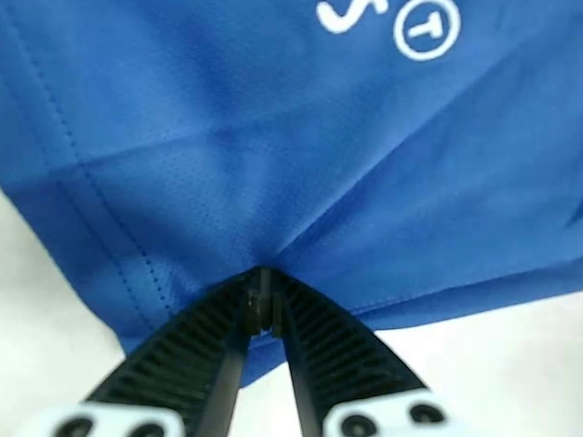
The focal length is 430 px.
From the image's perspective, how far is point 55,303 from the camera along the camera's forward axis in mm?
117

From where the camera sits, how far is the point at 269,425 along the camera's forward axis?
0.141 meters

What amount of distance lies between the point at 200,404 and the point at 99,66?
7.2 cm

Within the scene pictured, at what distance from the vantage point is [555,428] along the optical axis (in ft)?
0.476

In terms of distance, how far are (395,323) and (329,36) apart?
0.084 m

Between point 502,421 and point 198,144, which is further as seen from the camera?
point 502,421

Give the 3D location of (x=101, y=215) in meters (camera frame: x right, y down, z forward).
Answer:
(-0.046, -0.001, 0.104)

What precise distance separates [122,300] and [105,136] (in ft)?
0.144

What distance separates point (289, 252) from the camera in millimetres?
121

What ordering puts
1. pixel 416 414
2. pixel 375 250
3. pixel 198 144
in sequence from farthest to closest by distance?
pixel 375 250, pixel 198 144, pixel 416 414

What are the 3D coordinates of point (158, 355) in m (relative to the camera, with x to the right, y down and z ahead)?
(-0.028, 0.029, 0.091)

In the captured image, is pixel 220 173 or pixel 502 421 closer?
pixel 220 173

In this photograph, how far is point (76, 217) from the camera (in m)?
0.104

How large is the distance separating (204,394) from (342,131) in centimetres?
6.7

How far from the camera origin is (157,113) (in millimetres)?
97

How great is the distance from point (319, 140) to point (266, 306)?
0.150 ft

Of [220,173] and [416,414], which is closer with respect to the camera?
[416,414]

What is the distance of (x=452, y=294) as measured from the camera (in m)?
0.131

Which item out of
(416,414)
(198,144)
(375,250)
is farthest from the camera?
(375,250)

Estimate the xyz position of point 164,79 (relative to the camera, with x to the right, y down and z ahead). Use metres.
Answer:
(-0.028, -0.031, 0.095)

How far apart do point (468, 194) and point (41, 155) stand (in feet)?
0.362

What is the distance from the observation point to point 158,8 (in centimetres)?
8.9

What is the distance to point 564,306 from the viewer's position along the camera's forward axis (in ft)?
0.398
